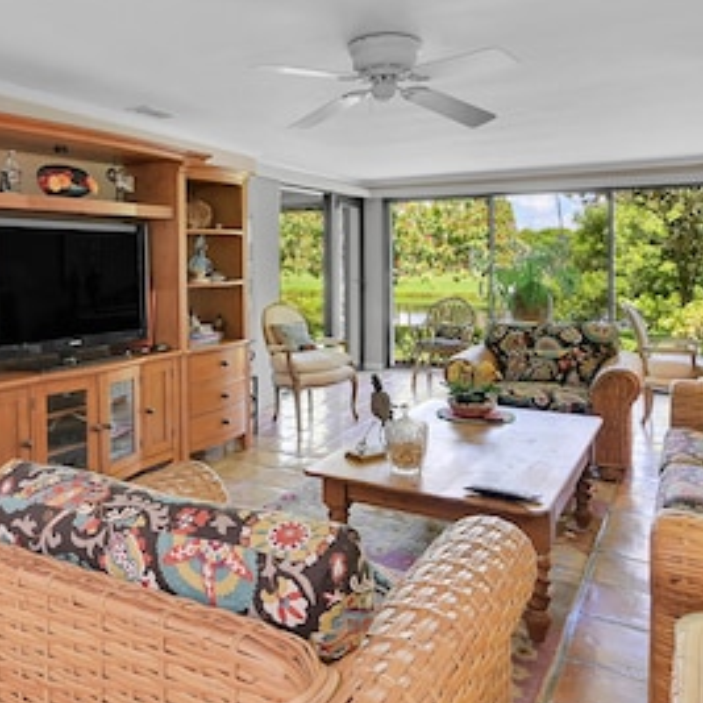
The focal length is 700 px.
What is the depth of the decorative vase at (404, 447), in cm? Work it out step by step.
Opposite edges: (406, 412), (406, 474)
Physical size ≈ 25.6 cm
Size in pixels = 474 − 412 = 62 px
Distance = focal length × physical size / size in pixels = 700 × 25.6 / 62 = 289.0 cm
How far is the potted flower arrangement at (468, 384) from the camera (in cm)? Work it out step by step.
Opposite edges: (471, 358), (471, 420)
Physical size ≈ 32.5 cm
Size in pixels = 420 − 358 = 62 px
Distance = focal length × physical size / size in pixels = 700 × 32.5 / 62 = 366.9 cm
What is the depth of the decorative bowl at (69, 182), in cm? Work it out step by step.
Opposite edges: (36, 178), (95, 182)
Physical size ≈ 32.0 cm
Size in pixels = √((95 − 36)² + (182 − 178)²) = 59 px
Distance = focal length × physical size / size in pixels = 700 × 32.0 / 59 = 379.7 cm
